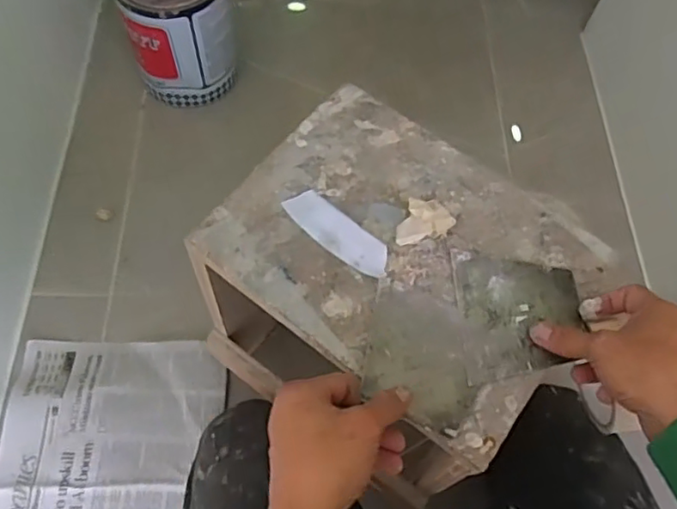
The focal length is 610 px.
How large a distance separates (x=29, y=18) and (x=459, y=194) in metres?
0.895

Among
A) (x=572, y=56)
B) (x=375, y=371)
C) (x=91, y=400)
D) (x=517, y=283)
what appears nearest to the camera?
(x=375, y=371)

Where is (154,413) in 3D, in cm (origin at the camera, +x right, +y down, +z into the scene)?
(-23.5, 20.3, 77.5)

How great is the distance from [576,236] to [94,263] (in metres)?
0.650

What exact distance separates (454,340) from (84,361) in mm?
552

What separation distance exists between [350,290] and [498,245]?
13.2 cm

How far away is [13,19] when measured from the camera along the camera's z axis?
1.029 m

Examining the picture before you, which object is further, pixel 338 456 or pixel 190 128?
pixel 190 128

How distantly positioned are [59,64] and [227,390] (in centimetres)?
68.4

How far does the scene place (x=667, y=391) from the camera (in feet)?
1.225

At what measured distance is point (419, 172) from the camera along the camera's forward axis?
1.750ft

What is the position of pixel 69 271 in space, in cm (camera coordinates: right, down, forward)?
(-38.1, 2.4, 85.9)

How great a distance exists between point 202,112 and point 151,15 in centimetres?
18.5

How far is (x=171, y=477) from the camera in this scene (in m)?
0.749

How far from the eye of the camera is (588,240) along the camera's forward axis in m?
0.512

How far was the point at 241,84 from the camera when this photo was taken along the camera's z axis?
1.013 meters

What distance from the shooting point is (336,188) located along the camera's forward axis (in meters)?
0.522

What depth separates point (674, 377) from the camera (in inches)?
14.94

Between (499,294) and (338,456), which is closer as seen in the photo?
(338,456)

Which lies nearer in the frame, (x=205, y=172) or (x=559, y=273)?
(x=559, y=273)

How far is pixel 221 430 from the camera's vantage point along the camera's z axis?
611 mm

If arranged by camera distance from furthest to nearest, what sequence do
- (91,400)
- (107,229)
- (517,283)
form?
(107,229) > (91,400) > (517,283)

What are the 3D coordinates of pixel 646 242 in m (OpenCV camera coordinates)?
(0.466, -0.018, 0.919)
